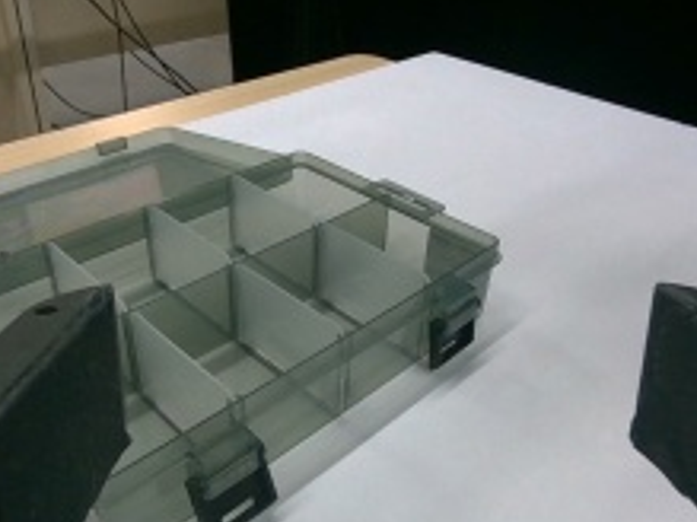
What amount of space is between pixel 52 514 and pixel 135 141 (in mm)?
404

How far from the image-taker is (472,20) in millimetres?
1185

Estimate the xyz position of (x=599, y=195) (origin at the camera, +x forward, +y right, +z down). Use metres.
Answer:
(0.449, 0.161, -0.042)

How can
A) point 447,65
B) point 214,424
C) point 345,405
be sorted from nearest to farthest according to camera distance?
point 214,424 < point 345,405 < point 447,65

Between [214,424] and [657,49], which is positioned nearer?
[214,424]

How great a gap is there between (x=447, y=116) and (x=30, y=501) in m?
0.528

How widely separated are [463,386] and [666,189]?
26.3 centimetres

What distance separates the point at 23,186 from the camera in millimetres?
403

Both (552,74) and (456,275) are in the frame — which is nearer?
(456,275)

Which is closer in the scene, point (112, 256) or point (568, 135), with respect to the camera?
point (112, 256)

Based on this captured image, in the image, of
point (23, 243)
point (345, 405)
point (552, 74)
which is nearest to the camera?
point (345, 405)

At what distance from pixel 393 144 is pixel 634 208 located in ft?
0.558

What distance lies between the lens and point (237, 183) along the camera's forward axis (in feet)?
1.103

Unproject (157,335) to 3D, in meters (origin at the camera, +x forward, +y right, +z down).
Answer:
(0.235, -0.066, 0.026)

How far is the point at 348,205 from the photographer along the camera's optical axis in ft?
1.150

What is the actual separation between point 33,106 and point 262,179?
4.193 feet

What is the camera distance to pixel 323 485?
9.31 inches

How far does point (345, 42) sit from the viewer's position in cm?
142.5

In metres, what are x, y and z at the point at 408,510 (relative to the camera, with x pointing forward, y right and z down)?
(0.230, 0.020, 0.084)

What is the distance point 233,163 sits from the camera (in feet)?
1.357

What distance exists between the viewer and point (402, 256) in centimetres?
34.1

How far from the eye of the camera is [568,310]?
1.101 ft

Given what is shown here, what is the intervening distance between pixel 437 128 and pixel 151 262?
0.951 ft
